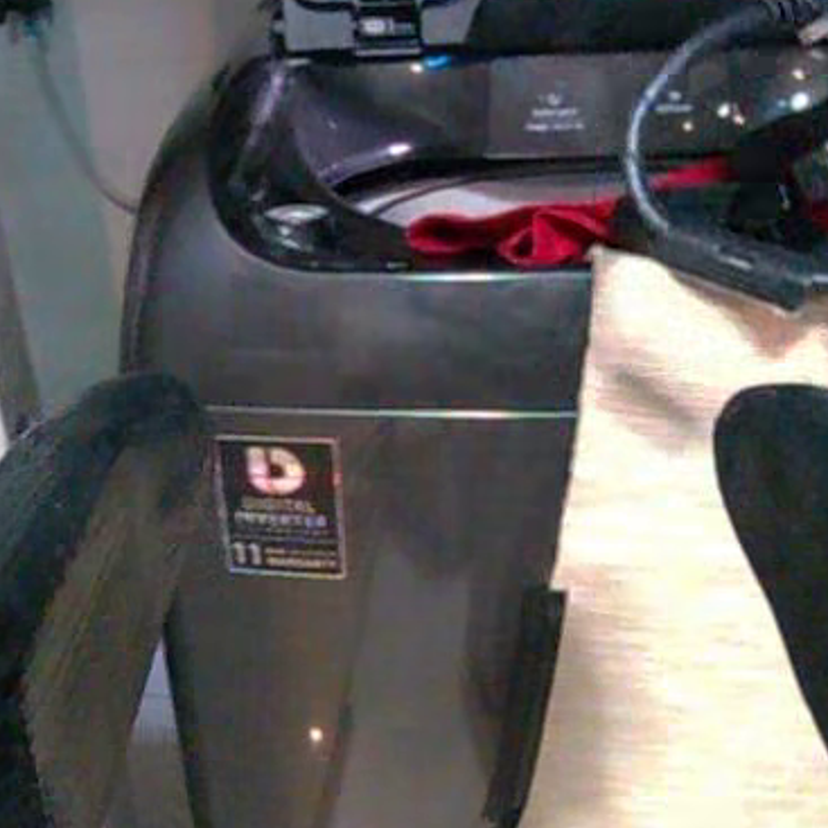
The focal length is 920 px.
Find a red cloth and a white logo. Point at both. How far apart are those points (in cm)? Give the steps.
Red cloth: at (547, 235), depth ≈ 33.6 cm
White logo: at (276, 472), depth ≈ 32.7 cm
Gap across the image ≈ 13.0 cm
Depth gap = 33.6 - 32.7 = 0.9 cm
Distance = sqrt(gap across the image^2 + depth gap^2) = sqrt(13.0^2 + 0.9^2) = 13.0 cm
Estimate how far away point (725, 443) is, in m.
0.10
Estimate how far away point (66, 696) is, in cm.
6.6
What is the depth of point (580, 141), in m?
0.66
